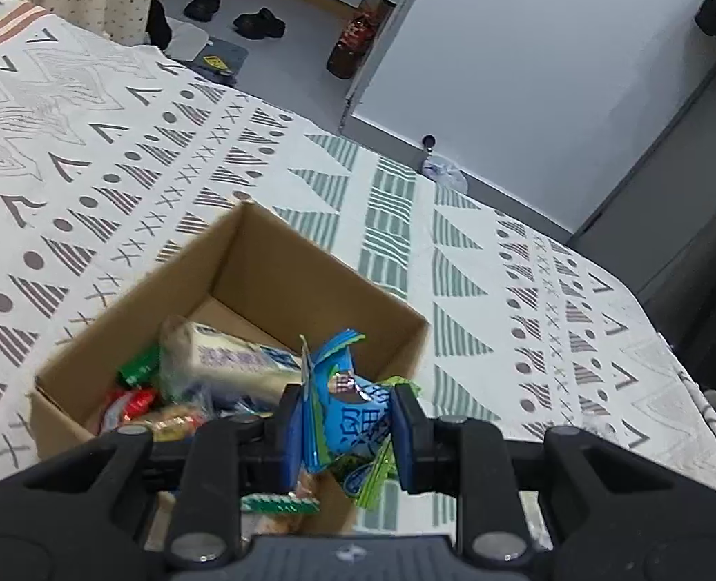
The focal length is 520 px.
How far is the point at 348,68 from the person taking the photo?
5.983 ft

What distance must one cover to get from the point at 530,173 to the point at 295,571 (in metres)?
1.729

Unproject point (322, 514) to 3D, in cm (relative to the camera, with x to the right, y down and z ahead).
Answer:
(-1.8, 11.6, 24.8)

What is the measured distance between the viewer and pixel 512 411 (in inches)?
17.84

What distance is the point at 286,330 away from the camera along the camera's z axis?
0.378 m

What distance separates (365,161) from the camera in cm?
63.9

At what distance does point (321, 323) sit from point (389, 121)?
1352 mm

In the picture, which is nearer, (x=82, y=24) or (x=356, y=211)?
(x=356, y=211)

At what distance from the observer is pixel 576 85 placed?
4.559 ft

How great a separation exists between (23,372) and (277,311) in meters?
0.187

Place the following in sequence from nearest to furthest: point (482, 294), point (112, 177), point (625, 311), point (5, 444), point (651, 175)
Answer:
point (5, 444) < point (112, 177) < point (482, 294) < point (625, 311) < point (651, 175)

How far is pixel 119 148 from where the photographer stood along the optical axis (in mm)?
466

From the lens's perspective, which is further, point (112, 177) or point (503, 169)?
point (503, 169)

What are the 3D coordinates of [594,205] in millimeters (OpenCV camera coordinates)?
(840, -297, 1670)

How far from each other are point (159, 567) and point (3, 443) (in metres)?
0.264

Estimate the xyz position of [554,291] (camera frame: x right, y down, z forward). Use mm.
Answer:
(246, 2, 612)

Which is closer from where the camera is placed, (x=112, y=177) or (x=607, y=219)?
(x=112, y=177)

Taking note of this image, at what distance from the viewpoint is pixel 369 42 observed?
1.768 meters

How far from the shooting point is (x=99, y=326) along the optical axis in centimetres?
22.3

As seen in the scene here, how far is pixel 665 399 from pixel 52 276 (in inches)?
26.06

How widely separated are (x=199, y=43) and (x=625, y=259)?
1588mm

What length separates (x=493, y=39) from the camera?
4.395 feet

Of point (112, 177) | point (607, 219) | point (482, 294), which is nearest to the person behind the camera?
point (112, 177)
